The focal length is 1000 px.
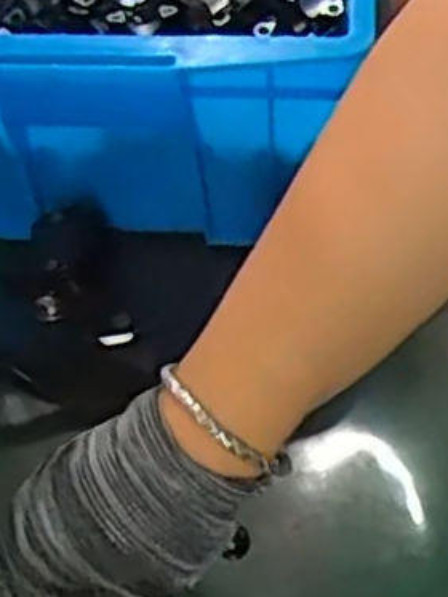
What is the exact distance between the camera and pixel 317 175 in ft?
1.285

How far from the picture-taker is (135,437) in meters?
0.397

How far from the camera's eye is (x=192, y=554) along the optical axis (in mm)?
402

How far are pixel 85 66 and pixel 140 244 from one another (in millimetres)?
144

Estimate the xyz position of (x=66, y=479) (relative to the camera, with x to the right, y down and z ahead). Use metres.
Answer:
(-0.062, 0.072, 0.407)

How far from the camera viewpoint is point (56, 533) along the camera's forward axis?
1.289ft

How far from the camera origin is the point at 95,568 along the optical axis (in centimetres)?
38.9

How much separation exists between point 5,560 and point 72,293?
0.665 ft

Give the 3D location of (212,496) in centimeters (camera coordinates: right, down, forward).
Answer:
(-0.4, 7.6, 39.3)

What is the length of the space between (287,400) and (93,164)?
0.248 m

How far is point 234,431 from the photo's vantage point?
400mm

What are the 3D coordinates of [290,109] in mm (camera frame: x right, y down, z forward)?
(37, -106, 556)

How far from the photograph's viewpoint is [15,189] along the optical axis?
62.0 centimetres

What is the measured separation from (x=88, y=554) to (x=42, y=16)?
1.298 feet

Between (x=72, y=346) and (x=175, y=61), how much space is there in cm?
16.6

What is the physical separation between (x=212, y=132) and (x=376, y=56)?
7.95 inches

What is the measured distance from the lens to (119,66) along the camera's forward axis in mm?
523

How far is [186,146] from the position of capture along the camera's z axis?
583 mm
